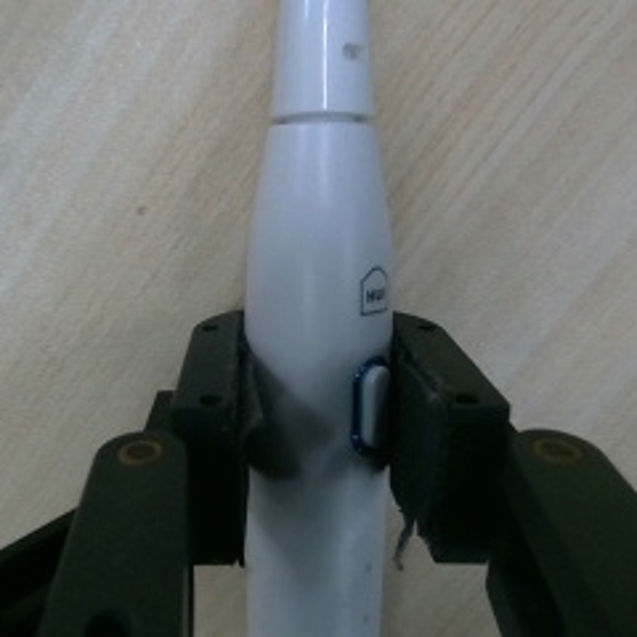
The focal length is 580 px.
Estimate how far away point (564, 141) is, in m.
0.102
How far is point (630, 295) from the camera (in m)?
0.110
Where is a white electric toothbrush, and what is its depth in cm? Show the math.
Location: (319, 245)
Edges: (245, 318), (391, 318)
Size in pixels = 391 - 245 = 146 px
Real size ≈ 1.9 cm
Depth = focal length × real size / size in pixels = 580 × 1.9 / 146 = 7.5 cm
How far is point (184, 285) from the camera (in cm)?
10.5
